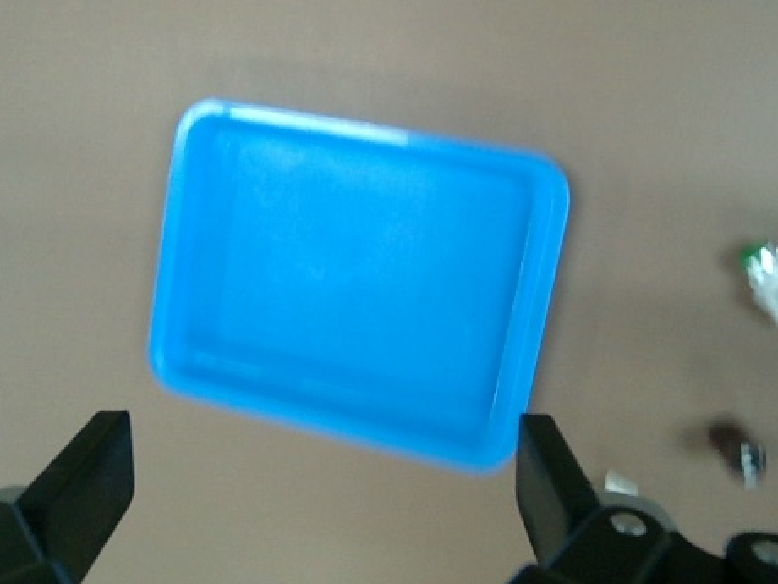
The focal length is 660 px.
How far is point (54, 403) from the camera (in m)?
0.644
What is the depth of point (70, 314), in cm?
63.2
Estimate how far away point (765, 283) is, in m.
0.486
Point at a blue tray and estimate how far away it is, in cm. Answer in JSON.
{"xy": [357, 271], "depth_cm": 57.2}
